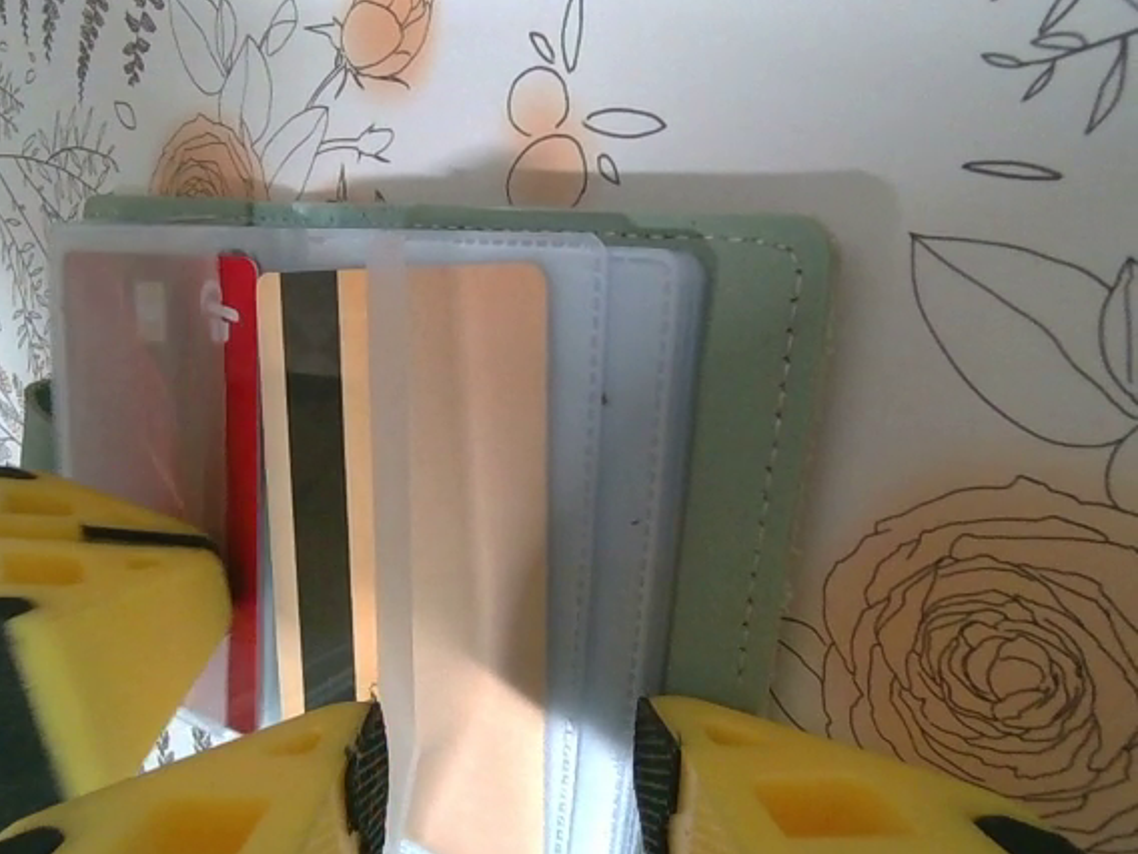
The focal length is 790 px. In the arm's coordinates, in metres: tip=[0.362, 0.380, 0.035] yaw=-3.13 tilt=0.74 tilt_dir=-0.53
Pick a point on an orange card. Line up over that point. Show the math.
Orange card: pixel (467, 558)
Going straight down, the gripper lands at: (548, 712)
Error right in the image ≈ -0.011 m
Error up in the image ≈ 0.019 m
Image right, in the arm's axes = (cos(yaw), sin(yaw)) = (cos(-3.13), sin(-3.13)) = (-1.000, -0.012)
Image up, in the arm's axes = (-sin(yaw), cos(yaw)) = (0.012, -1.000)
Move = error right * image right + error up * image up = -0.011 * (-1.000, -0.012) + 0.019 * (0.012, -1.000) = (0.011, -0.019) m
New position = tip + move = (0.362, 0.380) + (0.011, -0.019) = (0.373, 0.361) m
Length of the move = sqrt(0.011^2 + (-0.019)^2) = 0.022 m
Lined up already (within 0.02 m)? 0.022 >= 0.02, so no
